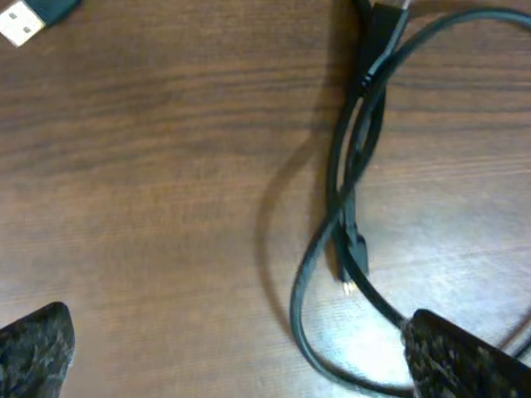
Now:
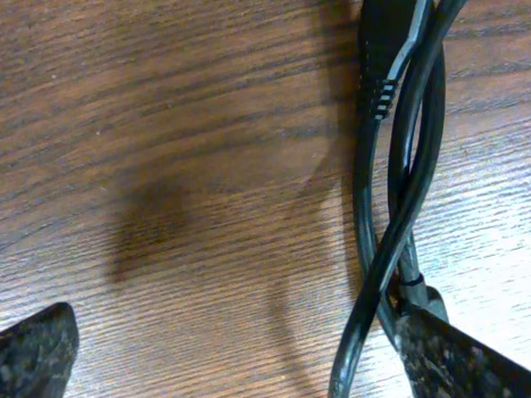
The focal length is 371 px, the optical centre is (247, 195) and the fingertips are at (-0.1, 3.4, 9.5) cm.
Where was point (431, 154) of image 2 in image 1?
[373, 147]
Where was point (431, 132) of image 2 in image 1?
[374, 135]
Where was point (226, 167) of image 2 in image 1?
[248, 138]
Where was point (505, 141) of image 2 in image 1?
[417, 153]
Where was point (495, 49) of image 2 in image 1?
[416, 96]
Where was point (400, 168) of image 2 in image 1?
[354, 150]
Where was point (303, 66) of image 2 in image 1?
[306, 84]
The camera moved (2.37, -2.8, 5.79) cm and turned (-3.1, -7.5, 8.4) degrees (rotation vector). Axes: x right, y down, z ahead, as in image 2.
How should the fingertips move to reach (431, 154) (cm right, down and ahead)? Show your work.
Match in image 1: (373, 147)
Lens distortion: small
Corrected for the turn = (373, 147) rotated by (3.1, 7.5, -8.4) degrees = (421, 100)
Disparity in y = 100 - 154 = -54 px
Pixels from centre = 100 - 195 = -95 px
Depth = (focal length * move down - pixels from centre * move ahead) / disparity = (371 * (-2.8) - (-95) * 5.79) / (-54) = (-1038.8 - (-550.05)) / (-54) = -488.75 / (-54) = 9.1 cm
Right of the camera = (x - centre x) * depth / focal length = (431 - 247) * 9.1 / 371 = 4.5 cm
Down from the camera = (y - centre y) * depth / focal length = (154 - 195) * 9.1 / 371 = -1.0 cm
Offset = (right, down, depth) - fingertips = (4.5, -1.0, 9.1) - (-0.1, 3.4, 9.5) = (4.6, -4.4, -0.4) cm
Between the fingers? no
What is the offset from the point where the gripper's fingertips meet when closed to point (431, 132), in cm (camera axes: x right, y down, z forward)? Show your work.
Match in image 1: (374, 135)
Lens distortion: small
Corrected for the turn = (374, 135) rotated by (3.1, 7.5, -8.4) degrees = (420, 87)
Disparity in y = 87 - 132 = -45 px
Pixels from centre = 87 - 195 = -108 px
Depth = (focal length * move down - pixels from centre * move ahead) / disparity = (371 * (-2.8) - (-108) * 5.79) / (-45) = (-1038.8 - (-625.32)) / (-45) = -413.48 / (-45) = 9.2 cm
Right of the camera = (x - centre x) * depth / focal length = (431 - 247) * 9.2 / 371 = 4.6 cm
Down from the camera = (y - centre y) * depth / focal length = (132 - 195) * 9.2 / 371 = -1.6 cm
Offset = (right, down, depth) - fingertips = (4.6, -1.6, 9.2) - (-0.1, 3.4, 9.5) = (4.7, -5.0, -0.3) cm
Between the fingers? no
